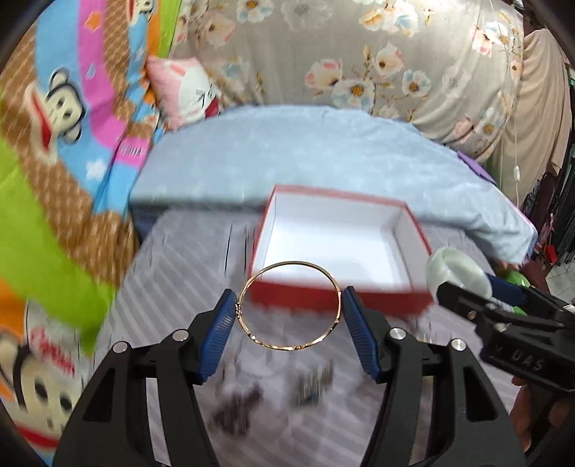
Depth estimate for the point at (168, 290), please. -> around 10.2 inches
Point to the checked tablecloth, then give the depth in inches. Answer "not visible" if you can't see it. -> not visible
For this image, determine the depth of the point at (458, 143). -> around 34.9 inches
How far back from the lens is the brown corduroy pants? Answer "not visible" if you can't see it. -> not visible
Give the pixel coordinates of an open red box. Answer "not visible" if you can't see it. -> (341, 251)
